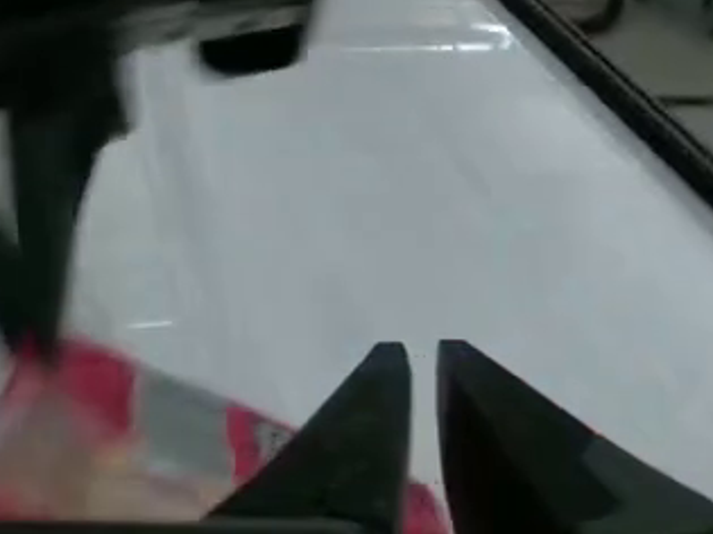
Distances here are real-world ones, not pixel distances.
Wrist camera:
the spot at pixel (x=469, y=250)–the spot at pixel (x=413, y=288) distance: 4.5 centimetres
the spot at pixel (x=413, y=288) depth: 33.3 centimetres
farther target (the spot at pixel (x=639, y=492), the spot at pixel (x=621, y=118)): the spot at pixel (x=621, y=118)
the spot at pixel (x=442, y=311) to the spot at pixel (x=639, y=492) dist: 26.4 centimetres
